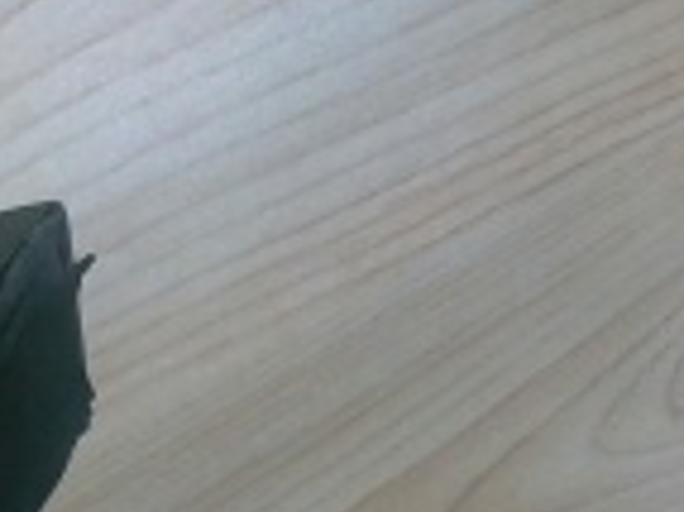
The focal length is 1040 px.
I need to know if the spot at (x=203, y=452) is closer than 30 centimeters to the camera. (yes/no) Yes.
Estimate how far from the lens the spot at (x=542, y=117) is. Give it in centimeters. About 19 centimeters.
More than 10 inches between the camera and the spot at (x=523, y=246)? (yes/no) No.
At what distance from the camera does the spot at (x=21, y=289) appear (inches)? About 4 inches.
